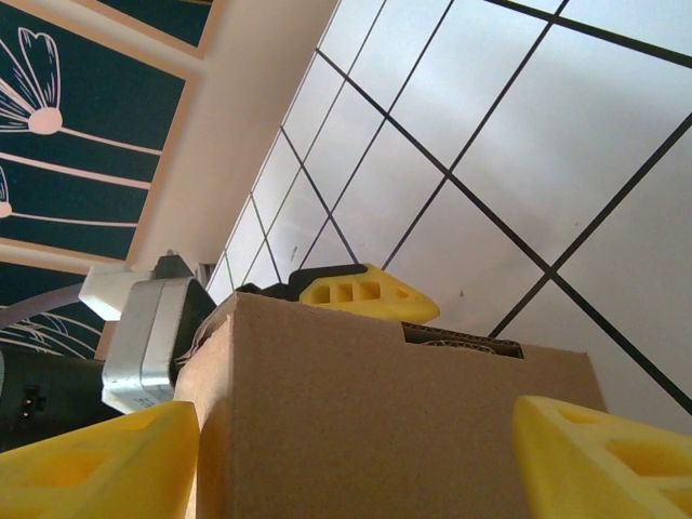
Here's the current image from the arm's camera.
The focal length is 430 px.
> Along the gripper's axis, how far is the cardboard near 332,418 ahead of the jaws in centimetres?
About 1.2cm.
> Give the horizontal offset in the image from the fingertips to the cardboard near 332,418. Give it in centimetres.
0.5cm left.
